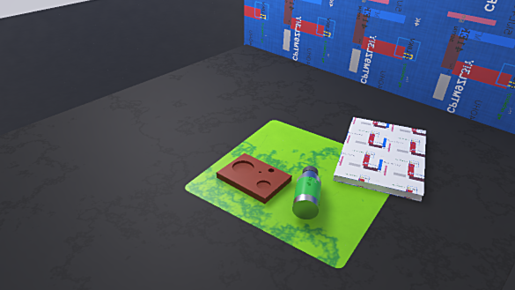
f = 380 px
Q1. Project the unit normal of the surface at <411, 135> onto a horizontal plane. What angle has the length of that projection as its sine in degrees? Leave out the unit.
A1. 0

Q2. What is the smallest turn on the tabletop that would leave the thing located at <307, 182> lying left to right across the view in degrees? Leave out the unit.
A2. 79

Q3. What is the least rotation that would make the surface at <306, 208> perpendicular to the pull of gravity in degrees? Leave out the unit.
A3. 90

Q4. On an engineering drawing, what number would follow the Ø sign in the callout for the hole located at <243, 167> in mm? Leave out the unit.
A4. 43

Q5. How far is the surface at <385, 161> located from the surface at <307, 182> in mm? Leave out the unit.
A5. 203

